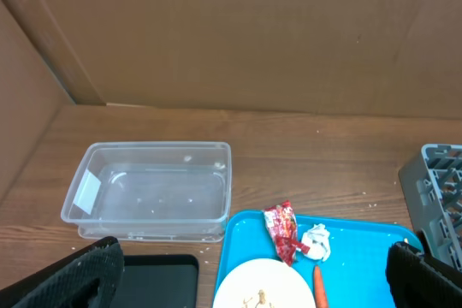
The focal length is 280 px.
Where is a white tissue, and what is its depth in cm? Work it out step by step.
Pixel: (315, 239)
Endpoints: (314, 225), (317, 259)
Size in the image = √((317 - 314)² + (259 - 225)²) = 34 px
Real size ≈ 6.8 cm
Depth = focal length × real size / size in the image = 280 × 6.8 / 34 = 56.0 cm
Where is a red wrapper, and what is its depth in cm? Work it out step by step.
Pixel: (281, 219)
Endpoints: (274, 205), (294, 254)
Size in the image = √((294 - 274)² + (254 - 205)²) = 53 px
Real size ≈ 11.0 cm
Depth = focal length × real size / size in the image = 280 × 11.0 / 53 = 58.1 cm
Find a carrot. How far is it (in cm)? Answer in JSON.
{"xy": [320, 292], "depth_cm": 52.1}
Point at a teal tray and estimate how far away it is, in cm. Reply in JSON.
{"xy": [362, 239], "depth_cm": 59.2}
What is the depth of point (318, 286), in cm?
52.9
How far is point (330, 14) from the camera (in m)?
0.576
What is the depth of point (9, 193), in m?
0.656
